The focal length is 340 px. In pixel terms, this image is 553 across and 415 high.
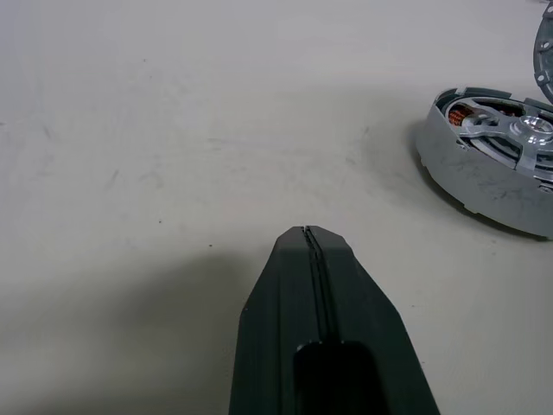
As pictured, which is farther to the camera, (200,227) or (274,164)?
(274,164)

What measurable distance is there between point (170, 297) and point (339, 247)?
5.9cm

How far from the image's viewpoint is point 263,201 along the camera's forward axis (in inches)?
5.63

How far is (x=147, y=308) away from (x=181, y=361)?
2.0 cm

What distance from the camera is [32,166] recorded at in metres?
0.14

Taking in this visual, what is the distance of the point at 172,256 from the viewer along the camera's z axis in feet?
0.39

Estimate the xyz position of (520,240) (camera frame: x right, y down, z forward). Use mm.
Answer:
(107, 14, 146)

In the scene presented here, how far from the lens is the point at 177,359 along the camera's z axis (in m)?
0.09

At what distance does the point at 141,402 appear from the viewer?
85mm

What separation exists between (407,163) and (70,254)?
0.16 m

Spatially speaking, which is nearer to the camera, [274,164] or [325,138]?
[274,164]

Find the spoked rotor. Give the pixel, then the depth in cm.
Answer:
[518, 139], 15.8 cm

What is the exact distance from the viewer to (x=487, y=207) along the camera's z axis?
0.15m

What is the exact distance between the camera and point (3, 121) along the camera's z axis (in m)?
0.16

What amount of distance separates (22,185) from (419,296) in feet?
0.52

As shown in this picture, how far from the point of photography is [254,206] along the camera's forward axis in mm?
140

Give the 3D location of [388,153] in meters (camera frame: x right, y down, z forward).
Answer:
(0.059, -0.029, 0.181)

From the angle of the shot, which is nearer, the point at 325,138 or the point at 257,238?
the point at 257,238
